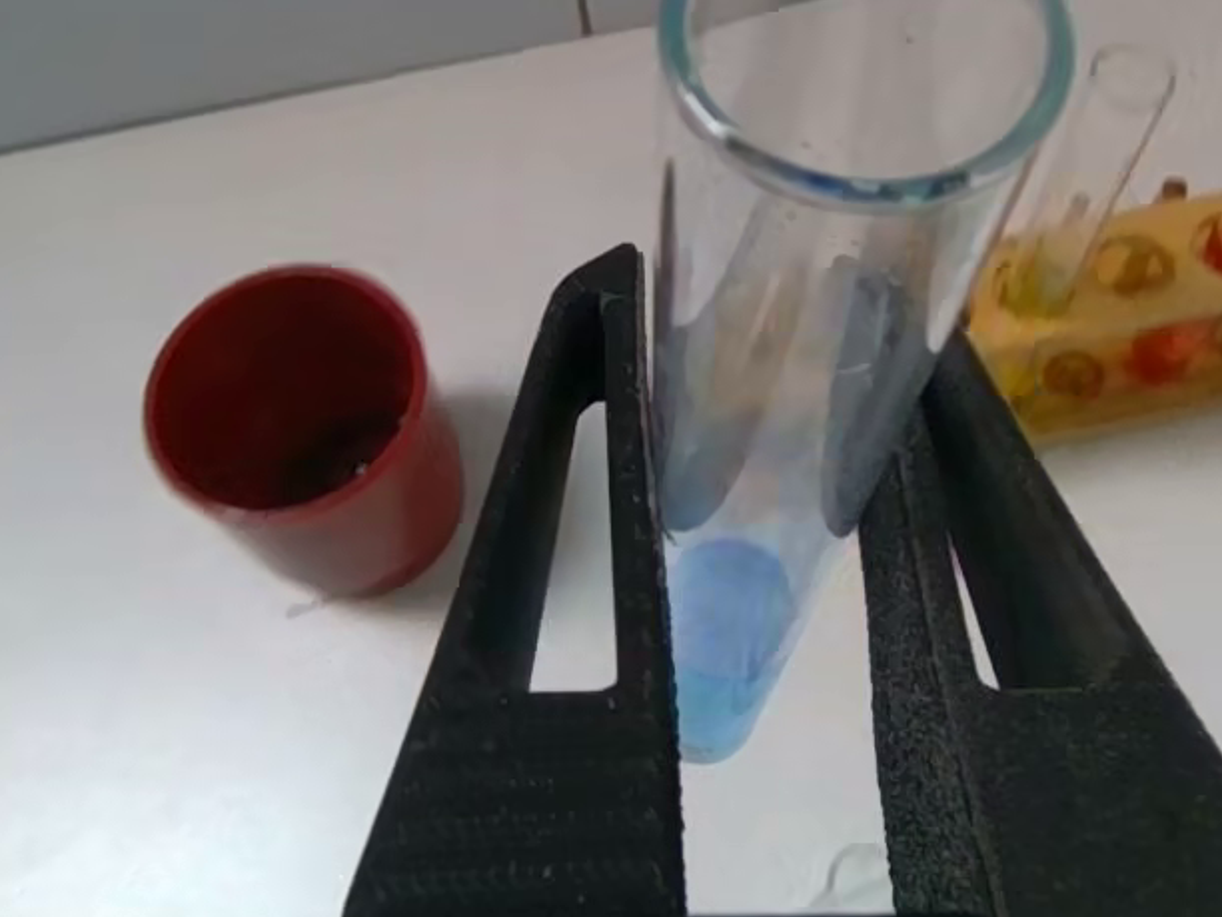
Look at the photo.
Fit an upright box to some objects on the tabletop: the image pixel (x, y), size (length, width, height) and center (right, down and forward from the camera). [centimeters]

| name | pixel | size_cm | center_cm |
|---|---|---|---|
| red cup | [298, 408] | [8.5, 8.2, 9.1] | [-9.1, -0.1, 41.4] |

